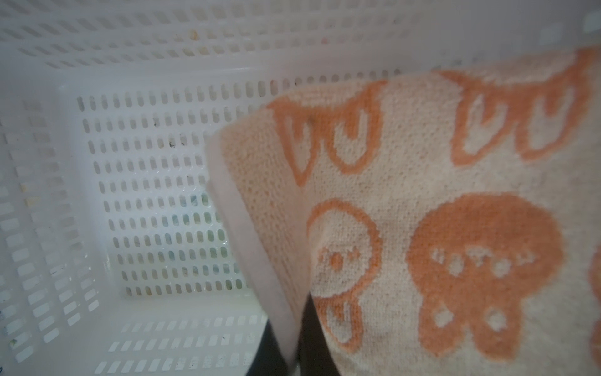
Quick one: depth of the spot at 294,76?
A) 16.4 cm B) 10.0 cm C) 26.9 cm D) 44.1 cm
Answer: A
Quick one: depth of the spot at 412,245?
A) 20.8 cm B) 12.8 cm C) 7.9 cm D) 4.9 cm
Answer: C
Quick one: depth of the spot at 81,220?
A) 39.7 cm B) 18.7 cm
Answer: B
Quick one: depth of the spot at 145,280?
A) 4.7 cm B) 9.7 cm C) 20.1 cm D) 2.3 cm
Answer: C
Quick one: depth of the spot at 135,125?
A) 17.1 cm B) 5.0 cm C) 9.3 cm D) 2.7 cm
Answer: A
